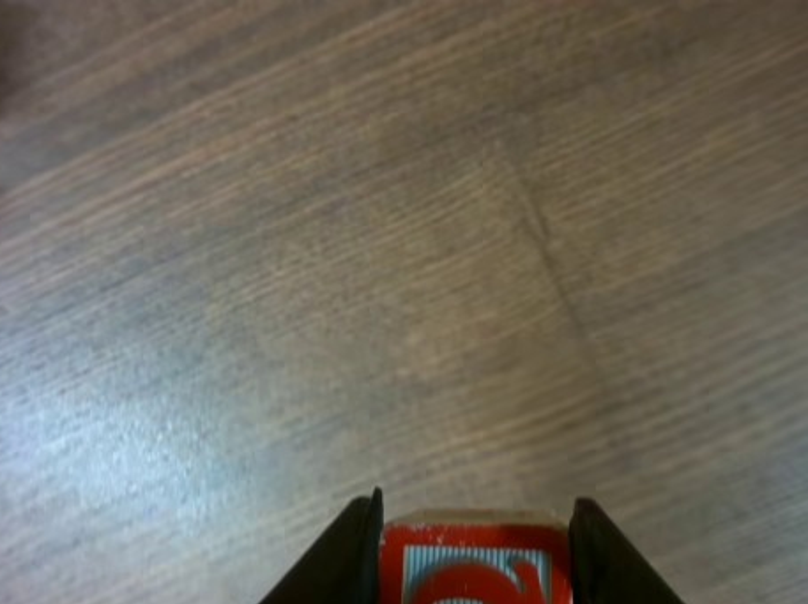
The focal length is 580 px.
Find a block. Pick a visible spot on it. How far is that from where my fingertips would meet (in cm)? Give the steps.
Where the fingertips would meet: at (475, 527), depth ≈ 9.5 cm
Block: at (472, 564), depth ≈ 8.0 cm
Ahead = object depth - fingertip depth = 8.0 - 9.5 = -1.5 cm
Right of the fingertips ≈ 0.0 cm
Down from the fingertips ≈ 0.0 cm
Straight-line distance = sqrt(ahead^2 + right^2 + down^2) = sqrt((-1.5)^2 + 0.0^2 + 0.0^2) = 1.5 cm
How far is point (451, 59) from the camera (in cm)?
15.2
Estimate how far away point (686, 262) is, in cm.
14.7
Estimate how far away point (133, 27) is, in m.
0.158
